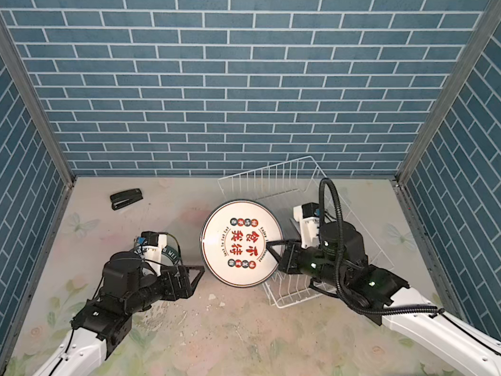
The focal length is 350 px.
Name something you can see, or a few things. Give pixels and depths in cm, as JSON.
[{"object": "black stapler", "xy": [129, 196], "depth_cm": 114.7}]
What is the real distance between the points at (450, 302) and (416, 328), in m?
0.588
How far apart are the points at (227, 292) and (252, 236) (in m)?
0.239
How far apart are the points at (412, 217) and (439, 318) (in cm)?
77.6
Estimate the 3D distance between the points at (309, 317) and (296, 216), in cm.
33.8
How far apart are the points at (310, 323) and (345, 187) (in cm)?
52.1
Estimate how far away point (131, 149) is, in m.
1.180
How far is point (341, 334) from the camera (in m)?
0.887
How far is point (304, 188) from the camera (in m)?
1.194
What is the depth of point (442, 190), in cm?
106.0
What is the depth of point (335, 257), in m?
0.598
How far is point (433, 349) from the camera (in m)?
0.506
